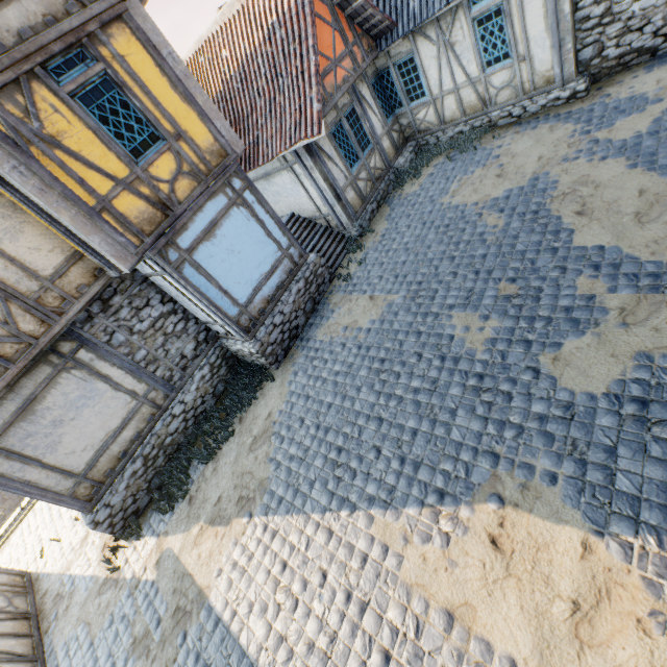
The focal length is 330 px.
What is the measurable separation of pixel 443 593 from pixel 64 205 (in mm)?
8144

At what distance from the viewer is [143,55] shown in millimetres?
6312

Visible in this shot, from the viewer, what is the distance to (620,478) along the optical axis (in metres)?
3.90

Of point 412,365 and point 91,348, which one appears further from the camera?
point 91,348

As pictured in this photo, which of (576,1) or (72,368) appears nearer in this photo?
(72,368)

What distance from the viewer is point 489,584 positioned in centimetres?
395

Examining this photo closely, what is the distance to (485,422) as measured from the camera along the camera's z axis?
511 centimetres

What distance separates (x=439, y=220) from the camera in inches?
352

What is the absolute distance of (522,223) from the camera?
7.23 metres

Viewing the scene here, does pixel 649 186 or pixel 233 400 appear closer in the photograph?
pixel 649 186

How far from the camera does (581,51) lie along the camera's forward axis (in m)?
8.52

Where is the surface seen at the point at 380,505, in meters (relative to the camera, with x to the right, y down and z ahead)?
(0.74, 2.68, 5.18)

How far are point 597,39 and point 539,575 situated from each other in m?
11.8

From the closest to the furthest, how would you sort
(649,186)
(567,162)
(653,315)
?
(653,315) < (649,186) < (567,162)

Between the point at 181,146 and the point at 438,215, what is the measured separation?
253 inches

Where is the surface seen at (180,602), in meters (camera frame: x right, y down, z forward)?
(-2.76, 4.88, 6.04)

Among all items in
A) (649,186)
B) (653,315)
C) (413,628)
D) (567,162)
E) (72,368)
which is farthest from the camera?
(567,162)

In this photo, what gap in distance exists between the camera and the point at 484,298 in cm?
655

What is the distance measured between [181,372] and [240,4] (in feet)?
31.3

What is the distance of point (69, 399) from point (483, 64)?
13.5 meters

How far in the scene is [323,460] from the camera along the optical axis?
247 inches

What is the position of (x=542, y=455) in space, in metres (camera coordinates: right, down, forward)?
(2.79, 1.63, 4.45)

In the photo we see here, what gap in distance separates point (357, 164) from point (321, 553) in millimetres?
10247
